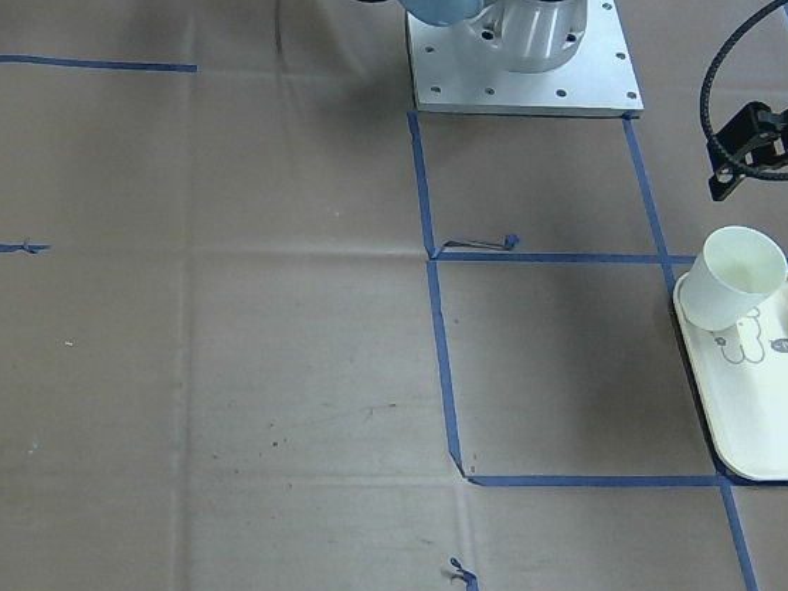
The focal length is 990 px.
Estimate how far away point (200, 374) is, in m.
0.903
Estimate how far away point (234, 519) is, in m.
0.835
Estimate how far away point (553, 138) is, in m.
1.070
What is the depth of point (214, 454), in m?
0.868
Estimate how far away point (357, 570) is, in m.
0.821
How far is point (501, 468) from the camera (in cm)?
87.1
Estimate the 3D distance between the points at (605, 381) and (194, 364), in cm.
38.4
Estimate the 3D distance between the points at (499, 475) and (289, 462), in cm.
18.5
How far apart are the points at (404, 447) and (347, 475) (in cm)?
5.8
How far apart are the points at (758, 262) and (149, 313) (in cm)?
57.2
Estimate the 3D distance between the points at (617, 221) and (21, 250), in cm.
60.2
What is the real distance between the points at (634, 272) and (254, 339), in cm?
38.9
